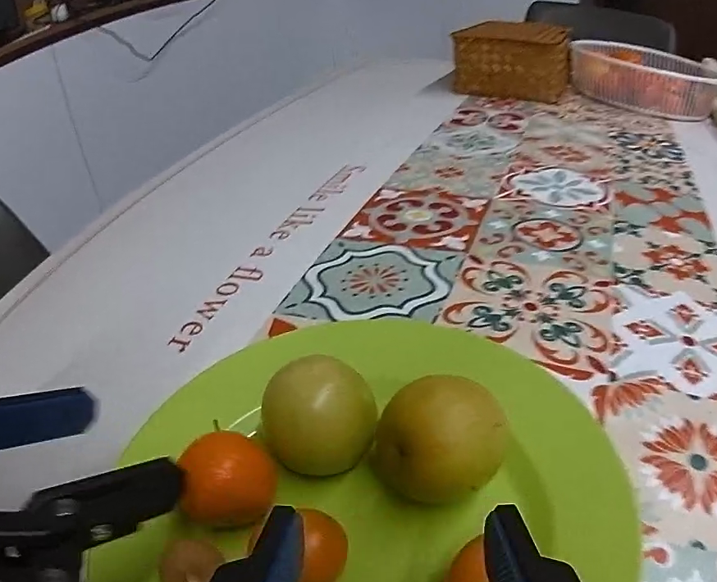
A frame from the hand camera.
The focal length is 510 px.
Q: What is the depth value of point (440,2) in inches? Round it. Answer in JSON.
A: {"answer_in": 61}
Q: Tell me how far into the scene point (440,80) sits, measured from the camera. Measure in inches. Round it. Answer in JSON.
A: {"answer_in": 31}
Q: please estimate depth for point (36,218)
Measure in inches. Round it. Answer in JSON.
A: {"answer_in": 34}
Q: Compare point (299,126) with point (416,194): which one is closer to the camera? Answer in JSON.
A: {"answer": "point (416,194)"}
